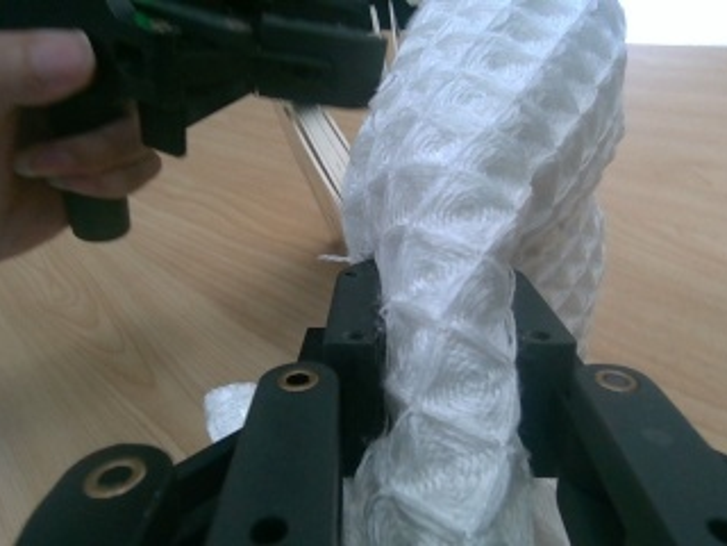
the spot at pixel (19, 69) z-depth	14.1 centimetres
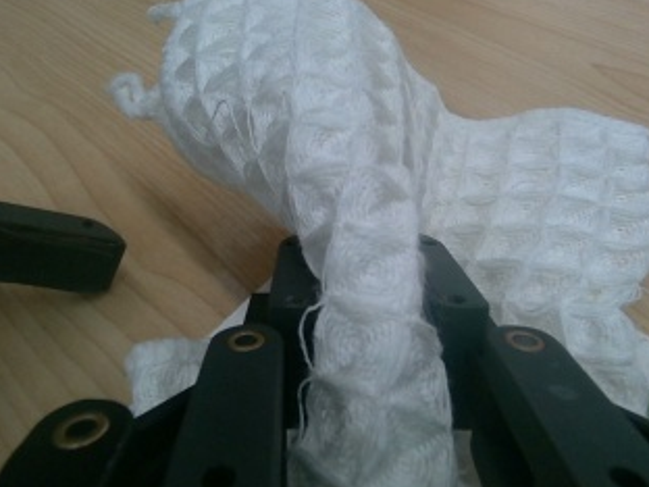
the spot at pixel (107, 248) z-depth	13.0 centimetres
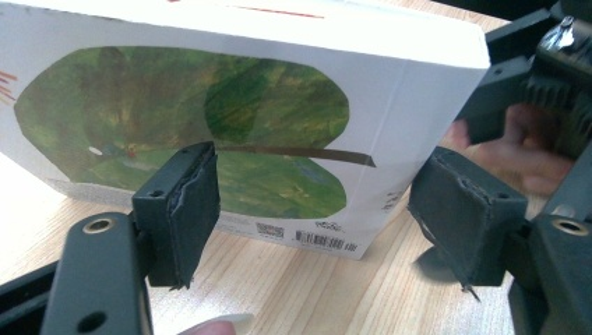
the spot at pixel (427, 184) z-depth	9.3 centimetres
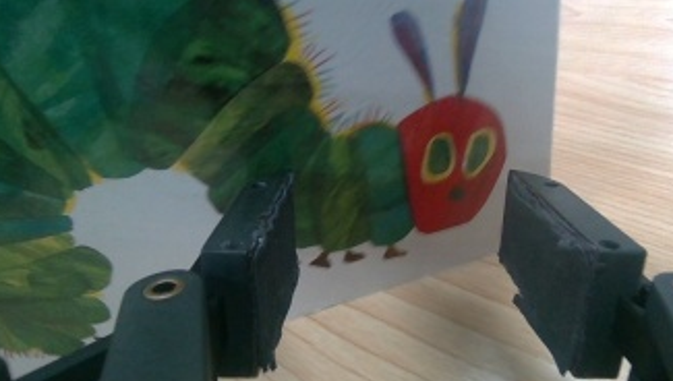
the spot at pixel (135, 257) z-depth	9.7 centimetres
